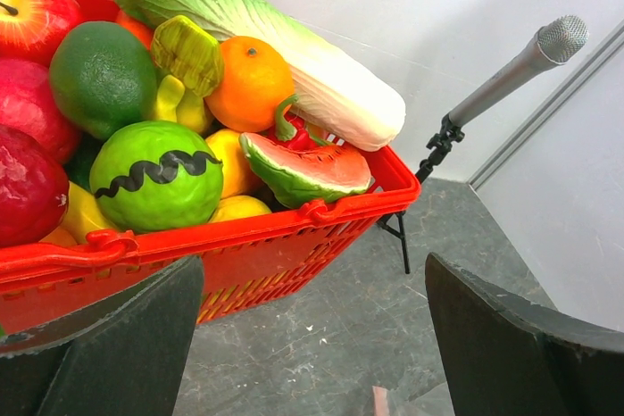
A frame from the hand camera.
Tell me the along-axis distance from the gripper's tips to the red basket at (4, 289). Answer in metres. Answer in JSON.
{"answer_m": 0.012}
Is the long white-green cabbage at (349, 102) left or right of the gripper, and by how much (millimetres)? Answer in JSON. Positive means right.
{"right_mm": 32}
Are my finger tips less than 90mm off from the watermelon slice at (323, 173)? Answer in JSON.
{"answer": false}
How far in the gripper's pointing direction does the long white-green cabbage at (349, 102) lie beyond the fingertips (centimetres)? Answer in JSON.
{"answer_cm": 22.2}
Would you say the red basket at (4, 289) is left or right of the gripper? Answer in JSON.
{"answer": "left"}
